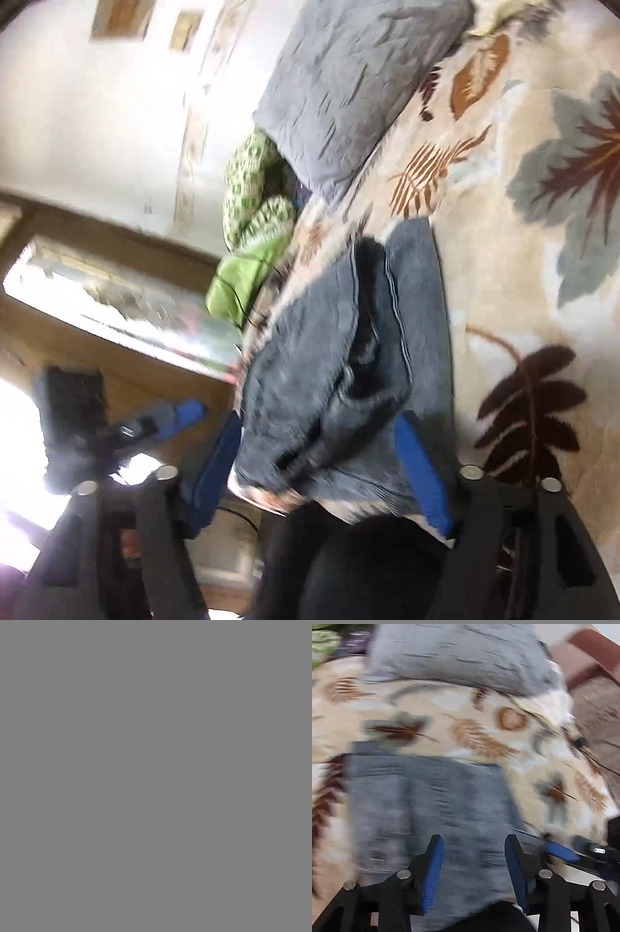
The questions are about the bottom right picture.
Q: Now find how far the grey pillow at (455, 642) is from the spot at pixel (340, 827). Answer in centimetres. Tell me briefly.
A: It comes to 52.8 centimetres.
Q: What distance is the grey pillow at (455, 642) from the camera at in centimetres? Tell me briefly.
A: The grey pillow at (455, 642) sits about 42.9 centimetres away.
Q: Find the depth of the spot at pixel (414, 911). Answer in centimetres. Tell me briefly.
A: Depth: 6.0 centimetres.
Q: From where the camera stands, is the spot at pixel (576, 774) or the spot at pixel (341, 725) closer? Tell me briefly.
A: The spot at pixel (341, 725), it seems.
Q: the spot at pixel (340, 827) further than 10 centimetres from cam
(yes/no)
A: yes
